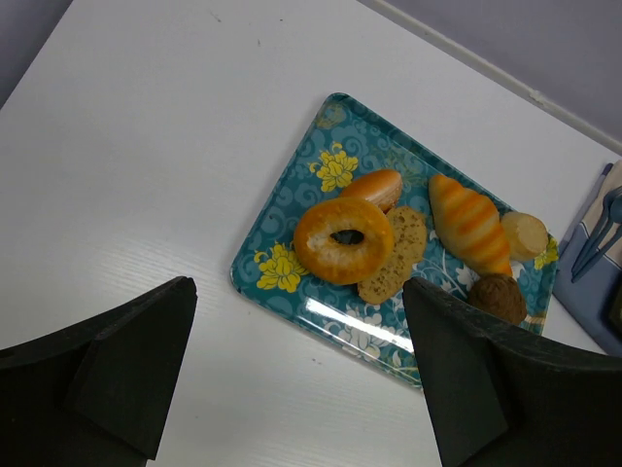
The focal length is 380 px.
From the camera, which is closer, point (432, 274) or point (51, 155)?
point (51, 155)

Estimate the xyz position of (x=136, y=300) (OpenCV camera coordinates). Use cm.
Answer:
(-5.4, 1.9, 11.5)

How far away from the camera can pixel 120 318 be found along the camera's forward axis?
0.10m

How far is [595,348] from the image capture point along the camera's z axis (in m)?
0.51

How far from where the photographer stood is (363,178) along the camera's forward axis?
1.324ft

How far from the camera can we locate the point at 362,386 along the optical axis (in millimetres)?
399

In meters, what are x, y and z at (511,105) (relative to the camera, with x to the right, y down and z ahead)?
(0.294, -0.198, 0.559)

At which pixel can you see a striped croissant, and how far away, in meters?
(469,224), 0.429 meters

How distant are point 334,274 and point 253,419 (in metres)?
0.16

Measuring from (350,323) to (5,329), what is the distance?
12.14 inches

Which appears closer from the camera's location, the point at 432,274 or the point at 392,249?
the point at 392,249

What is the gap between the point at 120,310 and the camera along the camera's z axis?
0.10 meters

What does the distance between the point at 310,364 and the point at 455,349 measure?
306 millimetres

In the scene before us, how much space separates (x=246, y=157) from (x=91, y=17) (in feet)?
0.69

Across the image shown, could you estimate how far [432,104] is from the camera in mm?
509

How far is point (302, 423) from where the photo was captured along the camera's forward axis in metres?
0.37

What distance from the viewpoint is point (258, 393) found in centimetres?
36.3

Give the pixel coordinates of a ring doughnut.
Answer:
(343, 239)

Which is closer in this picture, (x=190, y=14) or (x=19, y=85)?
(x=19, y=85)
